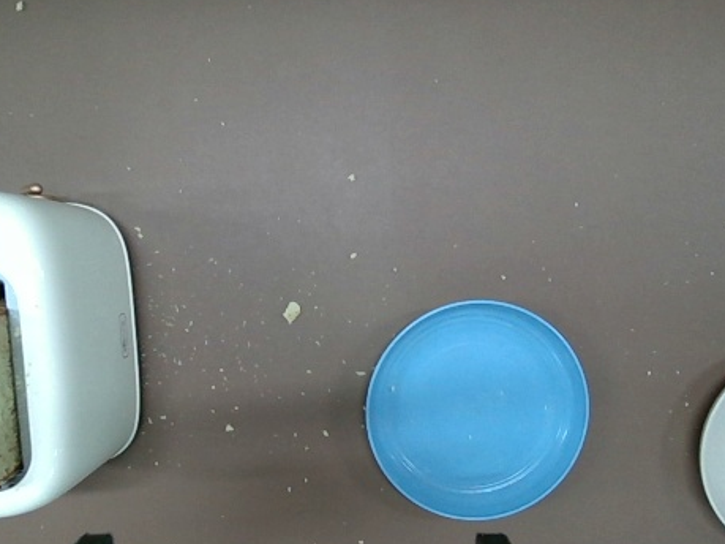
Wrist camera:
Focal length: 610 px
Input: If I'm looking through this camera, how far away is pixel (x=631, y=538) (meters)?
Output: 0.567 meters or so.
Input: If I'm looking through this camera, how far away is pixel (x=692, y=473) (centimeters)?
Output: Roughly 56.9 centimeters from the viewpoint.
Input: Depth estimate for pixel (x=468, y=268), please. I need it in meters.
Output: Its depth is about 0.561 meters.
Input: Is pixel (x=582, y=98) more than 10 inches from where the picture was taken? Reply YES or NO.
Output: YES
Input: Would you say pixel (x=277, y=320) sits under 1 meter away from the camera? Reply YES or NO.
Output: YES
